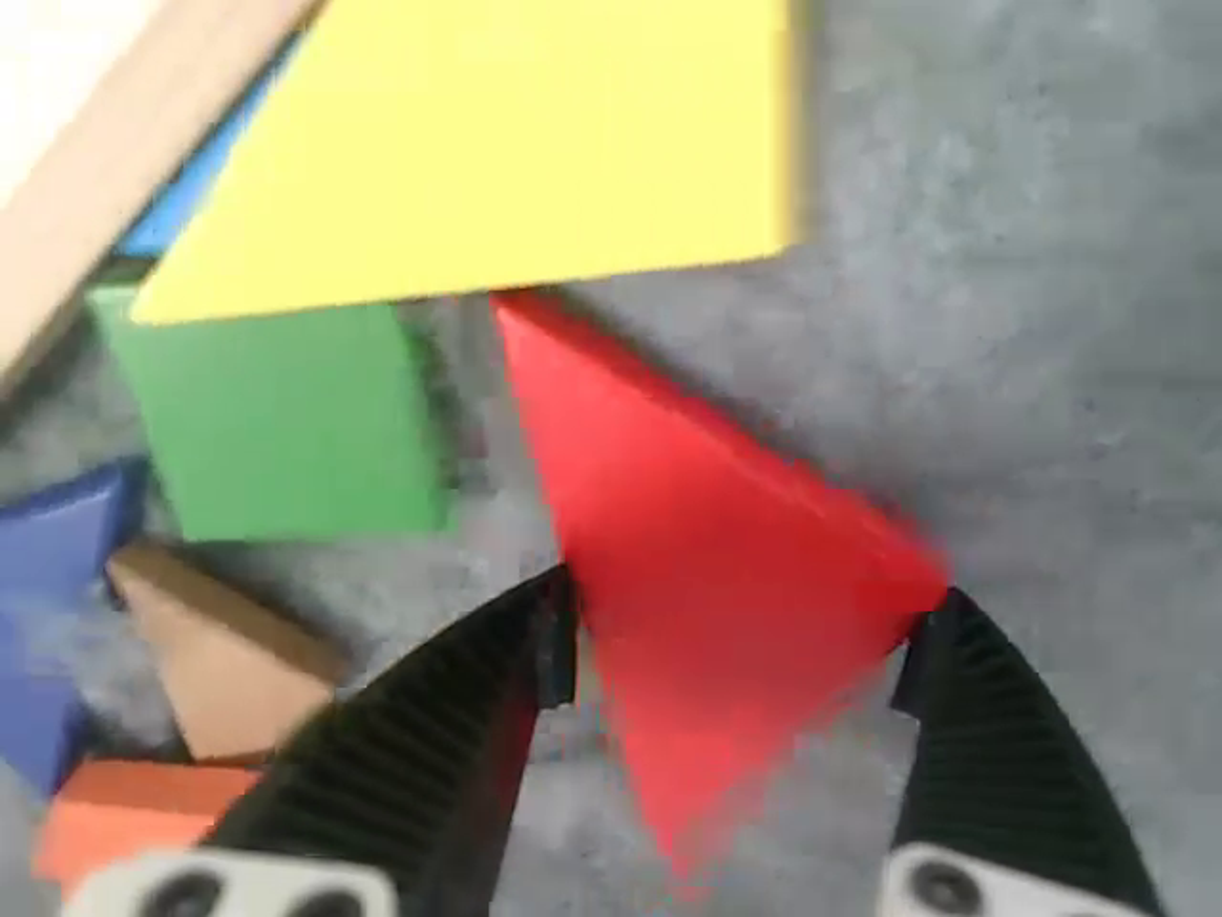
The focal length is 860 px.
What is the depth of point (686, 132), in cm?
8.6
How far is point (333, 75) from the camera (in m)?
0.085
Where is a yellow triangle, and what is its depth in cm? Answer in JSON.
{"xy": [518, 155], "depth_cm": 8.8}
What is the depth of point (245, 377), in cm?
10.5
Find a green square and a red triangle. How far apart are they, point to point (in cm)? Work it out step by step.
Green square: pixel (277, 423), depth ≈ 10.7 cm
Red triangle: pixel (716, 554), depth ≈ 10.9 cm
Gap across the image ≈ 5.7 cm
Depth gap = 10.9 − 10.7 = 0.2 cm
Total distance = √(gap across the image² + depth gap²) = √(5.7² + 0.2²) = 5.7 cm
